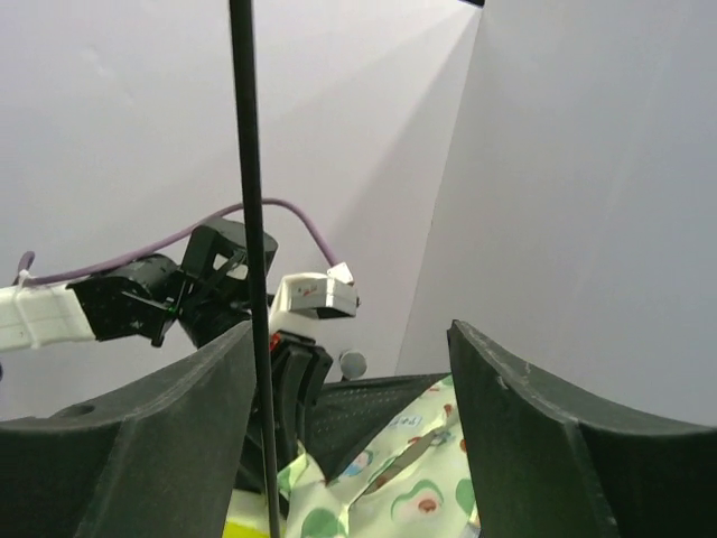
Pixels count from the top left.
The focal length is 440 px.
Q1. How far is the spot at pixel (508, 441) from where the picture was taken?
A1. 9.1 cm

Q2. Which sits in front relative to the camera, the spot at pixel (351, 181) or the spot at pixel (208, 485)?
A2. the spot at pixel (208, 485)

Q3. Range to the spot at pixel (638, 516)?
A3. 5.4 cm

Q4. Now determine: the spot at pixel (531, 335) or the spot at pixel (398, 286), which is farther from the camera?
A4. the spot at pixel (398, 286)

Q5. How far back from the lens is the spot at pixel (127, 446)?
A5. 6.4 cm

